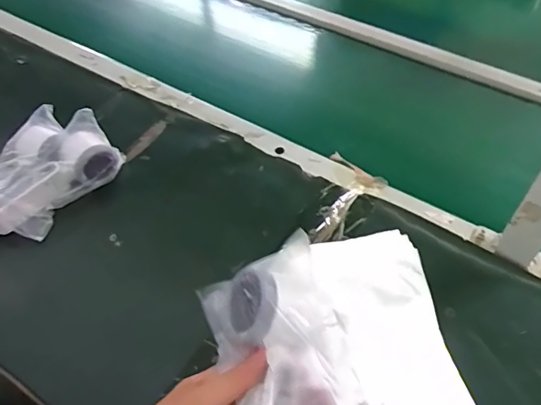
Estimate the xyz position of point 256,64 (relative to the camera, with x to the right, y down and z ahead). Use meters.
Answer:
(-0.048, -0.466, 1.630)

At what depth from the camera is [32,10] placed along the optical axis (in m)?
1.427

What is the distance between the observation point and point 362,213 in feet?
1.969

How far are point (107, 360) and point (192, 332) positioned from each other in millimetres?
96

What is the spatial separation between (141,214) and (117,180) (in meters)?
0.071

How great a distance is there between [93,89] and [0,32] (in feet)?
0.856

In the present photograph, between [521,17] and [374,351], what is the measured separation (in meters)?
0.952

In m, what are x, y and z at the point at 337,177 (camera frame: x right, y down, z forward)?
(0.091, -0.035, 0.659)

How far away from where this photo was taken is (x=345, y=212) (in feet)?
1.991

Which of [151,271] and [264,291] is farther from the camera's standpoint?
[151,271]

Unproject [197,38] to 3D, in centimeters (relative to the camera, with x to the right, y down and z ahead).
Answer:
(-23.6, -53.0, 156.0)

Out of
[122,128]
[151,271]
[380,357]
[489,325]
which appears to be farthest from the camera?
[122,128]

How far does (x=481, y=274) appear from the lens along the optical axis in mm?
533

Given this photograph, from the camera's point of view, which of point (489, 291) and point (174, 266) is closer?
point (489, 291)

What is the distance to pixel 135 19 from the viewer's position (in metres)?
1.466

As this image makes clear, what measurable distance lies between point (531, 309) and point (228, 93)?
1.344m

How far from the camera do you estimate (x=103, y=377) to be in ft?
1.751

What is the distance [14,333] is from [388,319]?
39.7 centimetres

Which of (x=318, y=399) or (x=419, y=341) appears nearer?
(x=318, y=399)

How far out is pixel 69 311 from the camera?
0.554m

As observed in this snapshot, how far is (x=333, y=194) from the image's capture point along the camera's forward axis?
2.086ft

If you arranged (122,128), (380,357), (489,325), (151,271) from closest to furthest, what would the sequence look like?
1. (380,357)
2. (489,325)
3. (151,271)
4. (122,128)

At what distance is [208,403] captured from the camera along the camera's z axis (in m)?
0.334
